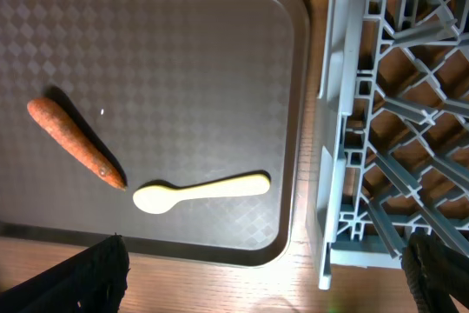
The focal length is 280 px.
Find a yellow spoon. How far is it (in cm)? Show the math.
Position in the image: (155, 198)
Edge pixels: (134, 201), (269, 186)
Span in the image = sqrt((269 - 134)^2 + (201 - 186)^2) = 136 px
Real span: about 15.9 cm
Depth = focal length * real span / span in the image = 280 * 15.9 / 136 = 32.7 cm
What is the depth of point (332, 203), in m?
0.198
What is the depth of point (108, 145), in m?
0.313
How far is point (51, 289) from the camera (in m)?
0.065
